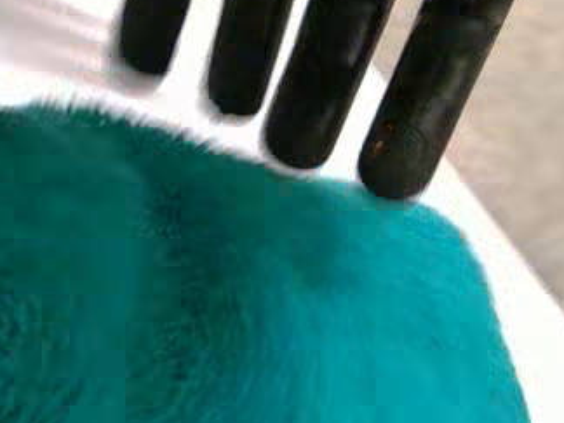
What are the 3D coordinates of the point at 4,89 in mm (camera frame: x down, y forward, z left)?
(-50, 269, 114)

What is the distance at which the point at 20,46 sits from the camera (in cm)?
29.3

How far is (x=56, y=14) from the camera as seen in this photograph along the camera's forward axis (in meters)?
0.33

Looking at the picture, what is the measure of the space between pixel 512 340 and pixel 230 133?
23.8 centimetres

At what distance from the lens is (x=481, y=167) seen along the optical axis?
0.69 meters

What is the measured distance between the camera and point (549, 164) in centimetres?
65.3

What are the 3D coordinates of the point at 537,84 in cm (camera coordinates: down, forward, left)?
(-11.7, 66.7, -23.0)

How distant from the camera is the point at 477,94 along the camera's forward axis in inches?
27.54

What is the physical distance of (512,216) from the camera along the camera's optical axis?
26.24 inches

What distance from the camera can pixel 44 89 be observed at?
287 mm

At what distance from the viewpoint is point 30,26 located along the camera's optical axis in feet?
1.01

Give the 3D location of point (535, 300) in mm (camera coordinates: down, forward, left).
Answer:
(71, 590, -201)

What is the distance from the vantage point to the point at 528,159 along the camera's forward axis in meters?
0.67
